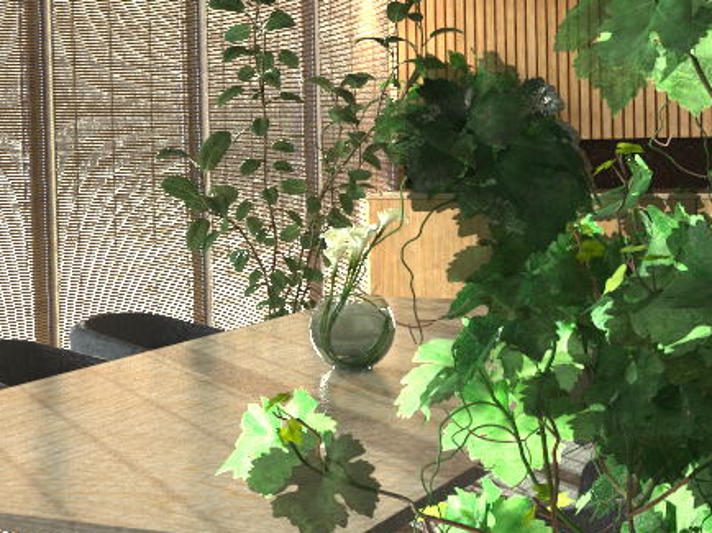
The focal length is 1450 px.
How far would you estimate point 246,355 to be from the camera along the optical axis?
17.5ft

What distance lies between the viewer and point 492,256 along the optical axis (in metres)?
0.97

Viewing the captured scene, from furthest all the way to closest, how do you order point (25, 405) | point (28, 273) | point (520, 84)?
point (28, 273) → point (25, 405) → point (520, 84)

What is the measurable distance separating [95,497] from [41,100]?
4297mm

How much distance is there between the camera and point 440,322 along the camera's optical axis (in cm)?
611

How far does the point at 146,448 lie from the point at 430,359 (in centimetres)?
286

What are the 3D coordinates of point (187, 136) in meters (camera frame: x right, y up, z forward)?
(-0.98, 0.76, 8.46)

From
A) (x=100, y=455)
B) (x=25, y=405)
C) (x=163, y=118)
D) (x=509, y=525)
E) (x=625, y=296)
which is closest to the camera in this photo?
(x=625, y=296)

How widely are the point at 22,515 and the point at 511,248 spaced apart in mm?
2441

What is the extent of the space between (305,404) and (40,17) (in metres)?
6.43

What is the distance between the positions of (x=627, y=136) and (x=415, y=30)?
6.06 feet

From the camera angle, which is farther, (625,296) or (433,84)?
(433,84)

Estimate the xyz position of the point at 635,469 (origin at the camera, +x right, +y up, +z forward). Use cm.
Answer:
(15, -11, 77)

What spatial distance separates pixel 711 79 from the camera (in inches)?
34.3

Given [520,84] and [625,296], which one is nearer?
[625,296]

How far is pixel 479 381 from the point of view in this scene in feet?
3.43

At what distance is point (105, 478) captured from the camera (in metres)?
3.49

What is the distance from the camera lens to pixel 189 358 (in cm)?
530

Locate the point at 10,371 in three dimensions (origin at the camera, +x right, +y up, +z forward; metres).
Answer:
(-1.38, -0.42, 5.85)

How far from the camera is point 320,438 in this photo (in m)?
1.01

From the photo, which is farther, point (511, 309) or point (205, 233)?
point (205, 233)

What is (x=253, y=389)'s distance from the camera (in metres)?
4.63

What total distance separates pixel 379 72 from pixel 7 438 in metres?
7.21
